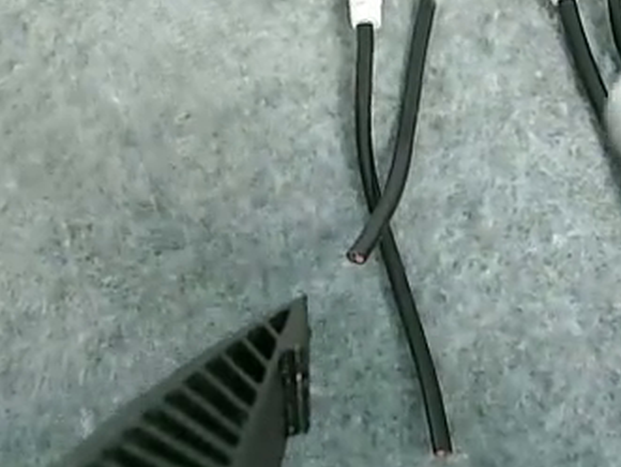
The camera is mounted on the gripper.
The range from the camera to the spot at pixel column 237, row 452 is 10cm.
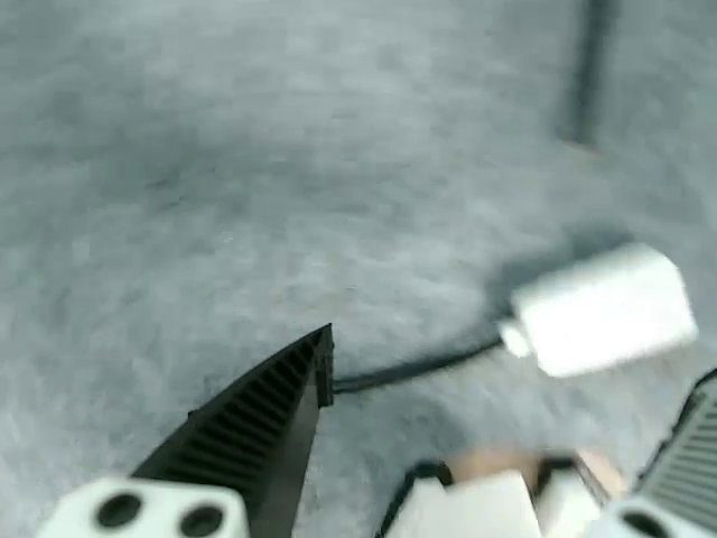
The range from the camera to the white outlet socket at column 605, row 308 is 16cm.
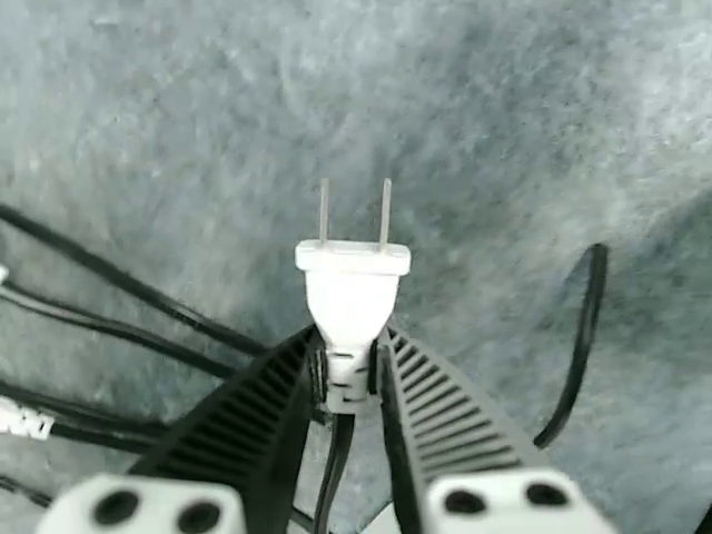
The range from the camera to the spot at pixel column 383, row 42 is 14cm.
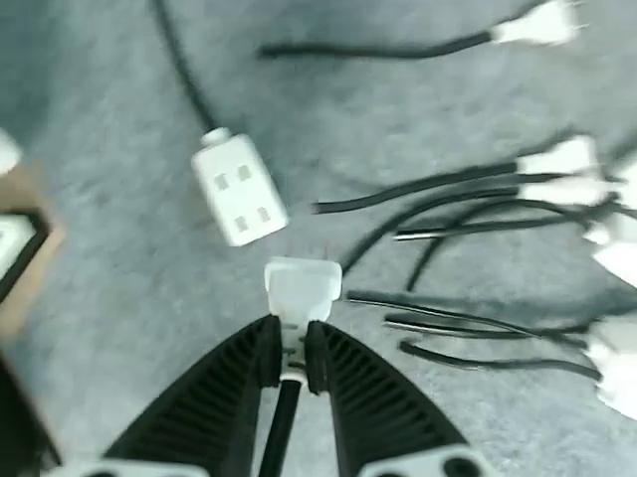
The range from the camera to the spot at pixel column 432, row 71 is 24cm.
